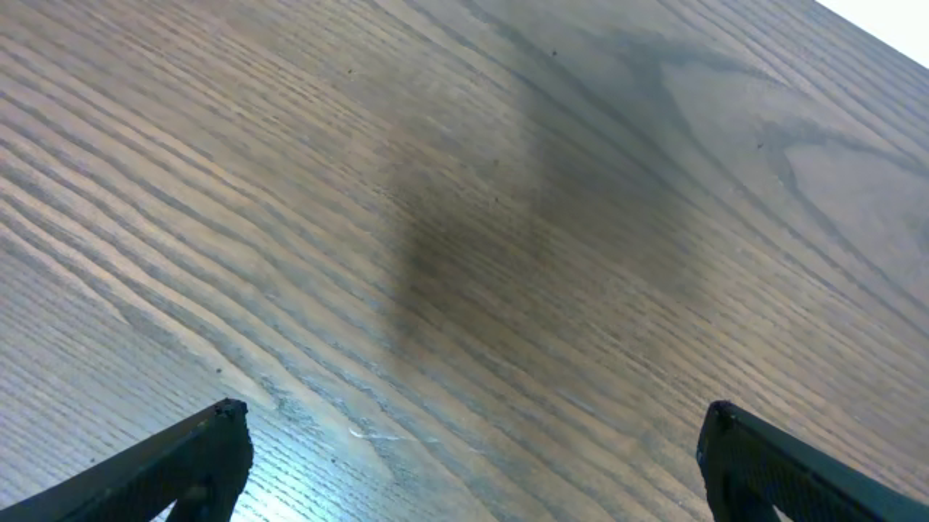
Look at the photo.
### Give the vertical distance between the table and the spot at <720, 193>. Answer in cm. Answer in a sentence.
It's 0.0cm up.

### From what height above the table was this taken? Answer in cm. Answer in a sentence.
It's 22.4cm up.

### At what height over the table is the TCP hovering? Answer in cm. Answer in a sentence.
I'd estimate 12.5cm.

